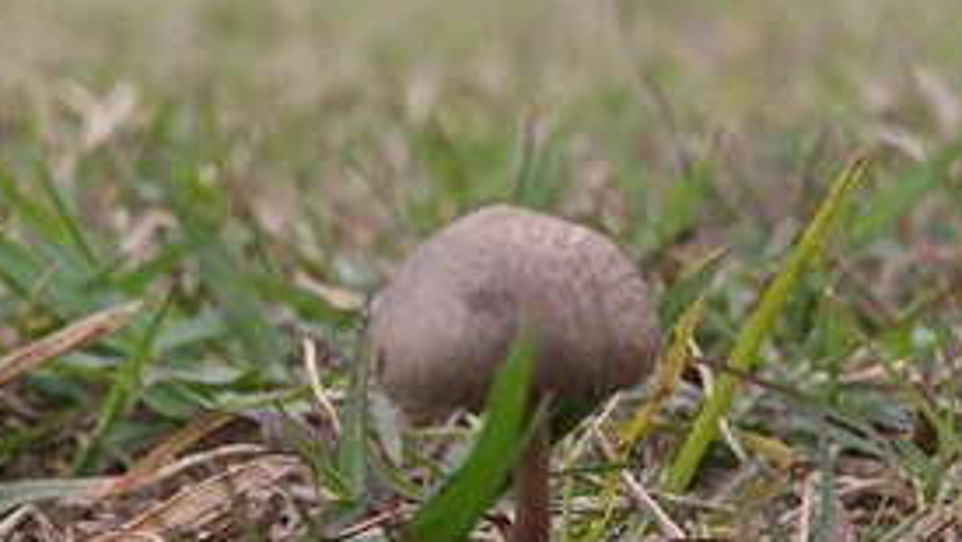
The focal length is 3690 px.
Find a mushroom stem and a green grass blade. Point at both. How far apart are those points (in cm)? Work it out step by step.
Mushroom stem: at (533, 508), depth ≈ 36.5 cm
Green grass blade: at (760, 326), depth ≈ 40.4 cm
Difference across the image ≈ 3.0 cm
Depth difference = 40.4 - 36.5 = 3.9 cm
Total distance = √(difference across the image² + depth difference²) = √(3.0² + 3.9²) = 4.9 cm
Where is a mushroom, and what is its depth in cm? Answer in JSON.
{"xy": [498, 312], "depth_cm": 35.3}
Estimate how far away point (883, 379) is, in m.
0.47
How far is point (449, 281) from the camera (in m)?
0.36
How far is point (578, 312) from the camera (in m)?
0.35
